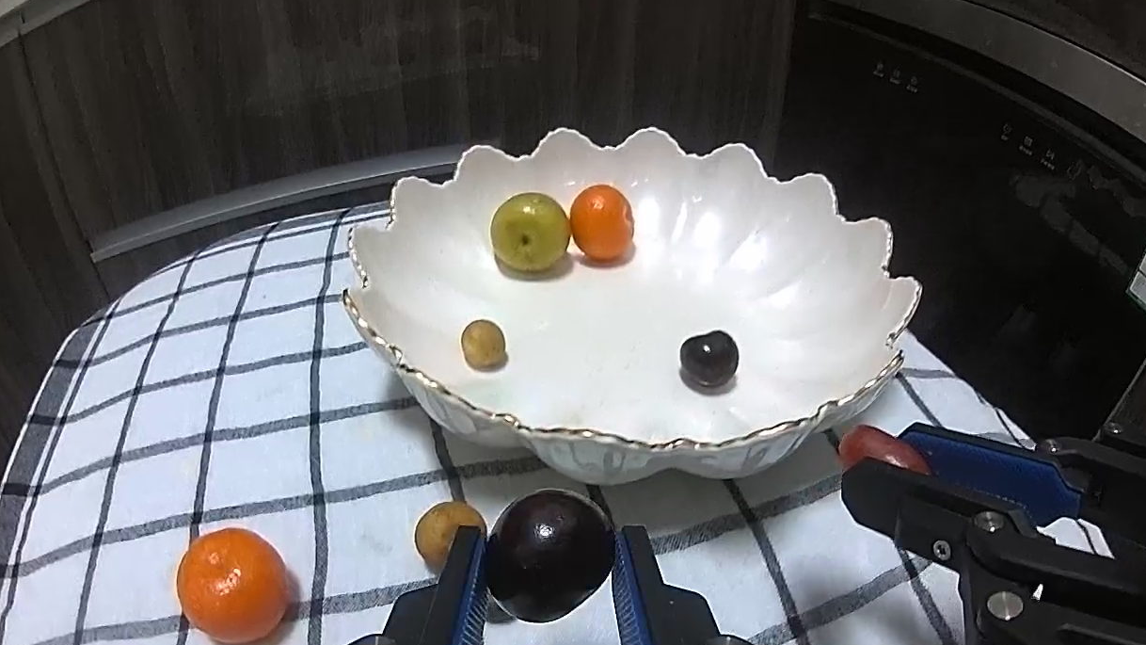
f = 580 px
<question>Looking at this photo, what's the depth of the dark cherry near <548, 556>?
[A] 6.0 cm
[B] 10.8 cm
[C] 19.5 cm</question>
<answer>B</answer>
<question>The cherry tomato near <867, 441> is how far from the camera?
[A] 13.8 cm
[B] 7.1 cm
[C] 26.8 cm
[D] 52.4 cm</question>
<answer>A</answer>
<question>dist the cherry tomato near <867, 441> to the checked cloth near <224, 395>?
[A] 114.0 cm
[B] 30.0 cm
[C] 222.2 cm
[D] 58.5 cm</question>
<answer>B</answer>
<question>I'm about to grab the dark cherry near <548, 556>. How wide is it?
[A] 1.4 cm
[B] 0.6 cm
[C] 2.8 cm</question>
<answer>C</answer>
